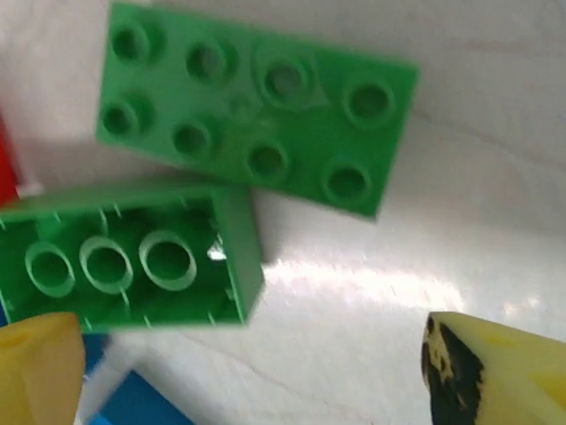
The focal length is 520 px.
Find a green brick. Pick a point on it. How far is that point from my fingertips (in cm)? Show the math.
Where the fingertips would meet: at (251, 340), depth: about 9.3 cm
Green brick: at (232, 102), depth: about 10.3 cm
Ahead = object depth - fingertip depth = 10.3 - 9.3 = 1.0 cm
Right of the fingertips: about -0.4 cm
Down from the fingertips: about -4.3 cm
Straight-line distance = sqrt(ahead^2 + right^2 + down^2) = sqrt(1.0^2 + (-0.4)^2 + (-4.3)^2) = 4.4 cm
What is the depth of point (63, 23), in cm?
13.2
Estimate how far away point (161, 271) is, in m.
0.117
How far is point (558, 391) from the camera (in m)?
0.070
